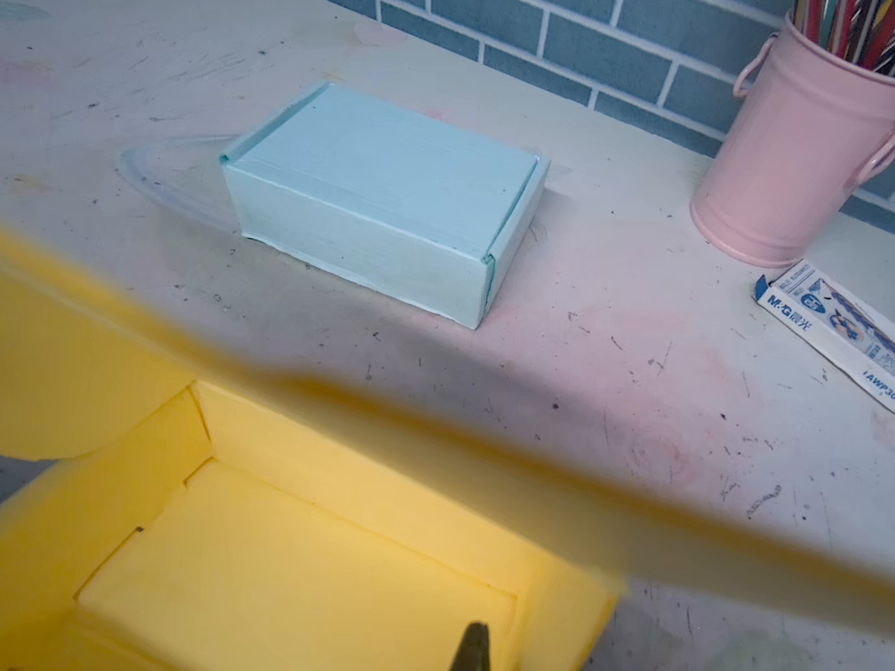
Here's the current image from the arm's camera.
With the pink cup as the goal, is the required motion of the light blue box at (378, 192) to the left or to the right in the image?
right

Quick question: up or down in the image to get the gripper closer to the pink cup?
up

